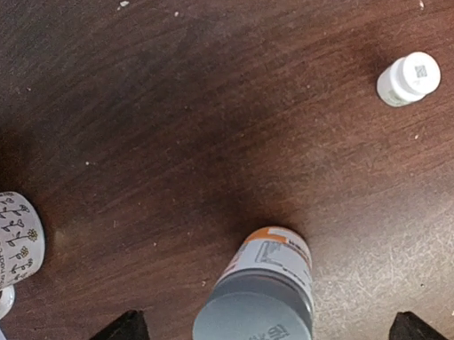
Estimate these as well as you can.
Question: If the gripper pulled the patterned mug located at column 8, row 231 sideways toward itself, which way would the patterned mug slide, left or right, from the camera's view?
Answer: right

Question: Trimming the picture strip by strip from its top, does the patterned mug survive longer than the bottle located at column 411, row 78?
Answer: yes

Question: Sliding the patterned mug away from the bottle located at column 411, row 78? Push it left or right, as the camera sees it?
Answer: left

Question: Rejecting the object shown higher in the frame, which of the bottle located at column 411, row 78 or the patterned mug would be chosen?
Answer: the patterned mug

